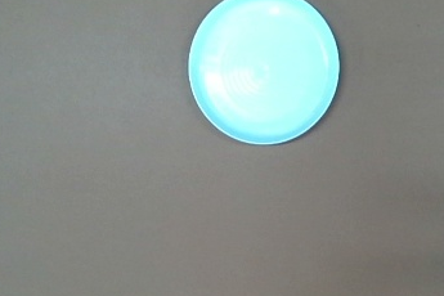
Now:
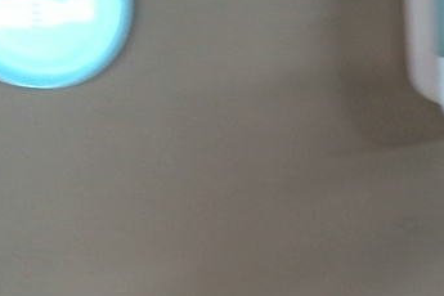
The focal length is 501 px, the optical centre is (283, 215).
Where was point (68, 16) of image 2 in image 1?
[286, 89]
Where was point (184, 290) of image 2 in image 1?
out of view
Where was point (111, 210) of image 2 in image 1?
[280, 256]
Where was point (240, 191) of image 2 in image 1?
[397, 260]
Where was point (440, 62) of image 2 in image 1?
out of view
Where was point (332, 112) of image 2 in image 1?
out of view
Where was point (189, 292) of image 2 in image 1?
out of view
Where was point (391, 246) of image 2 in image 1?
out of view
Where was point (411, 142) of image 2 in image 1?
out of view
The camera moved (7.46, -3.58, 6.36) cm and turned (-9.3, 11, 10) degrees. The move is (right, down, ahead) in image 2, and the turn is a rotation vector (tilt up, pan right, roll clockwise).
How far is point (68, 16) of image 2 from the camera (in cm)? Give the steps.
Same point in image 1: (286, 89)
Lens distortion: small
Corrected for the turn = (286, 89) rotated by (9.3, -11, -10) degrees = (155, 5)
Disparity in x = 155 - 68 = 87 px
Pixels from centre = 155 - 283 = -128 px
Depth = (focal length · move right - pixels from centre · move ahead) / disparity = (501 · 7.46 - (-128) · 6.36) / 87 = (3737.46 - (-814.08)) / 87 = 4551.54 / 87 = 52.3 cm
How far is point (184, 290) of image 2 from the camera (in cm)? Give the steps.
Same point in image 1: out of view, so can't triangulate
Estimated depth ≈ 64.9 cm
